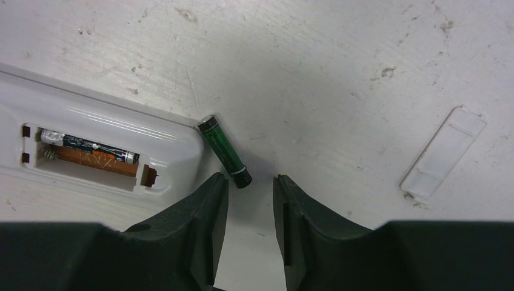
### Which side of the dark cylindrical battery at pixel <52, 137> is the green battery at pixel <209, 127> on, right or left?
Right.

### Looking at the front of a transparency of this image, is the green battery at pixel <209, 127> on the left or right of the dark cylindrical battery at pixel <52, 137>?
Right.

